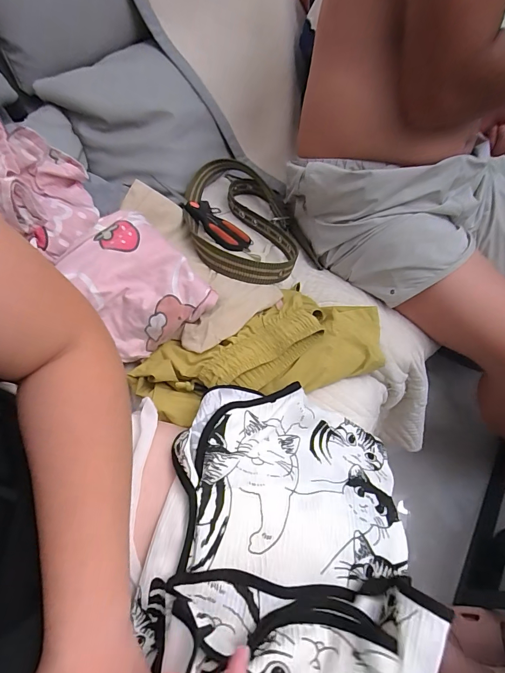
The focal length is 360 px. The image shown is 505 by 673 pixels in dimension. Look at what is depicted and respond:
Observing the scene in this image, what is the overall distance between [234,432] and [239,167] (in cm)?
55.1

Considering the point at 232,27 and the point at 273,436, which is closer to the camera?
the point at 273,436

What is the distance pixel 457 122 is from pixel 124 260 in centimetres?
50.9

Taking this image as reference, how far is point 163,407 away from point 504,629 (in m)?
0.670

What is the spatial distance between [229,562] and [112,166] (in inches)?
26.74

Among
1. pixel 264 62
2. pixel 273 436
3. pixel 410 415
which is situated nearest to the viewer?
pixel 273 436

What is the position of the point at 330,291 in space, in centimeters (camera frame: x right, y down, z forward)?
(13.1, -7.6, 61.3)

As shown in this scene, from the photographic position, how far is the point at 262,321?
0.500 m

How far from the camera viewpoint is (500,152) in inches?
28.08

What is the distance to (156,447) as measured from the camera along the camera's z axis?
1.226ft

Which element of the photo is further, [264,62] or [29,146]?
[264,62]

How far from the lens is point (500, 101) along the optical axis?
497mm

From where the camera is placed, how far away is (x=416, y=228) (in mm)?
539

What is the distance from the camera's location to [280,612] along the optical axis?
299mm

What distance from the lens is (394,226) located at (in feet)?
1.841

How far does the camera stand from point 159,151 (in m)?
0.673

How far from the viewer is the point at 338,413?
465mm

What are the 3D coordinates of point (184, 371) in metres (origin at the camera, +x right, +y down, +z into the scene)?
(-0.087, 0.044, 0.465)

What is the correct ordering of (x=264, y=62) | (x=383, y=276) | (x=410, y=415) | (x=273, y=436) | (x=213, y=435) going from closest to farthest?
1. (x=213, y=435)
2. (x=273, y=436)
3. (x=383, y=276)
4. (x=410, y=415)
5. (x=264, y=62)

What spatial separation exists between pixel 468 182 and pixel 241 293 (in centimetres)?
42.5

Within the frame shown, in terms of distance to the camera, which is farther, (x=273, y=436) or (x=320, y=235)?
(x=320, y=235)

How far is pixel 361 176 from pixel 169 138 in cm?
36.9

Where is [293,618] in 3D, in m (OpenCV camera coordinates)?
(0.034, 0.230, 0.297)
